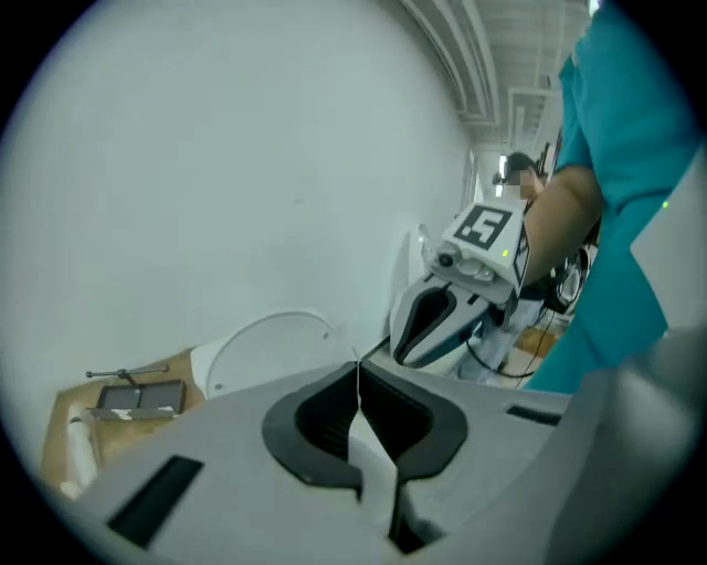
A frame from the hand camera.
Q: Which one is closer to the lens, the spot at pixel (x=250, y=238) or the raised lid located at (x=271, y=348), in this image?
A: The raised lid located at (x=271, y=348)
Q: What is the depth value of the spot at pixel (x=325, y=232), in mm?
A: Approximately 607 mm
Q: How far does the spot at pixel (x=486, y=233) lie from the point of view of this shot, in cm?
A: Approximately 14.6 cm
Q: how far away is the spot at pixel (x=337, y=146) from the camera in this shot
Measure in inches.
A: Approximately 20.3 in
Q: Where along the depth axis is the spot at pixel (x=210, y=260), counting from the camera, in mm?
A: Approximately 362 mm
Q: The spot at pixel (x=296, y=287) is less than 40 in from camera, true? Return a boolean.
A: True
